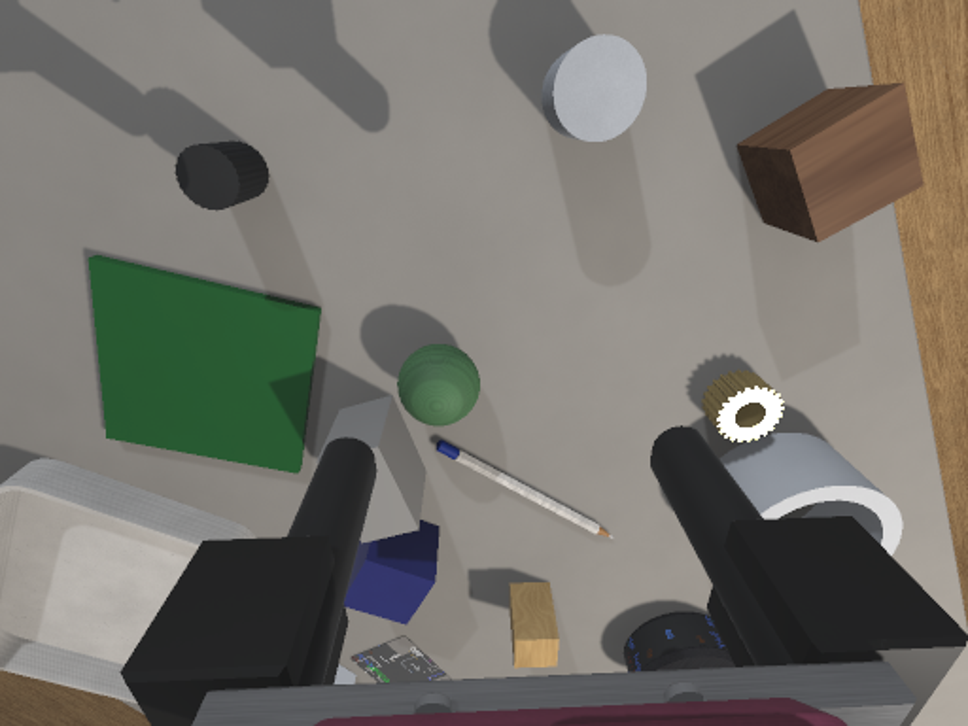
please estimate depth for the gear at (736,394)
A. 10.2 inches
B. 26.5 inches
C. 16.4 inches
D. 6.3 inches

A

Which one are the fingertips closer to: the block at (392,466) or the cube at (834,159)?
A. the block
B. the cube

A

how much to nudge the hand left or right for the gear at (736,394)
A. 5.2 inches left
B. 5.2 inches right

B

Break down the path from the hand to the cylinder at (594,89) into its three gripper-frame parts.
A. 1.4 inches left; 3.7 inches up; 3.9 inches forward
B. 1.4 inches left; 3.7 inches down; 3.9 inches forward
C. 1.4 inches right; 3.7 inches down; 3.9 inches forward
D. 1.4 inches right; 3.7 inches up; 3.9 inches forward

D

